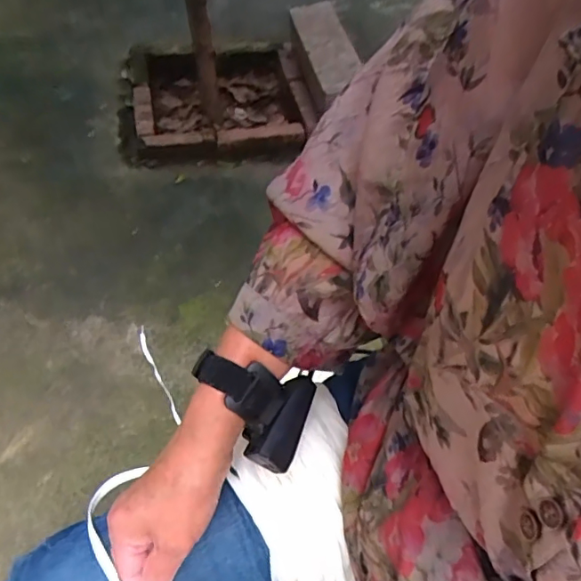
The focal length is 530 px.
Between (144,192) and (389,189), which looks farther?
(144,192)

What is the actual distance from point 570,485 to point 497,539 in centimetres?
6.8

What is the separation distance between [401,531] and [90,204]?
1197mm

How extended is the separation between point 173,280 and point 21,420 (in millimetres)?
419

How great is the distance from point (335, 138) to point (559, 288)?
0.187 m

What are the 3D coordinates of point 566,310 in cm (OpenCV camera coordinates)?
(10.0, 0.8, 19.7)

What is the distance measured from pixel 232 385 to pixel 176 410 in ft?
2.089

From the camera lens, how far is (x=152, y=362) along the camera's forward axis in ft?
3.301

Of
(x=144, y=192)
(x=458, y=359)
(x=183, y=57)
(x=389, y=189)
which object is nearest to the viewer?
(x=458, y=359)

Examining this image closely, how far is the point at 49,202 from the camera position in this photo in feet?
4.203

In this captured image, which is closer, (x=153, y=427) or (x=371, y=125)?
(x=371, y=125)

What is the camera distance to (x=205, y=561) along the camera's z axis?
15.11 inches

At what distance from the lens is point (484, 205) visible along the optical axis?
0.777 feet

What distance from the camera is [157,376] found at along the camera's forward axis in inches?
38.74

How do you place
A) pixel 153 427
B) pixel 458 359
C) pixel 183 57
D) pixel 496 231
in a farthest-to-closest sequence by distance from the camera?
pixel 183 57 > pixel 153 427 > pixel 458 359 > pixel 496 231

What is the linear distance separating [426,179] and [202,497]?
23.0cm

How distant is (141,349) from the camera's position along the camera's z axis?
1027 mm

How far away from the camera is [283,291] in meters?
0.340

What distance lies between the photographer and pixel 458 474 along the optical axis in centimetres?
26.9

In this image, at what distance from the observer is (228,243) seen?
4.033 ft

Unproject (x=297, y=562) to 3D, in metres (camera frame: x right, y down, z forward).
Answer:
(0.005, 0.213, 0.397)

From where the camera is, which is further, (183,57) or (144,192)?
(183,57)

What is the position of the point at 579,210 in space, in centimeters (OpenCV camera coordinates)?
(9.9, -2.7, 19.1)
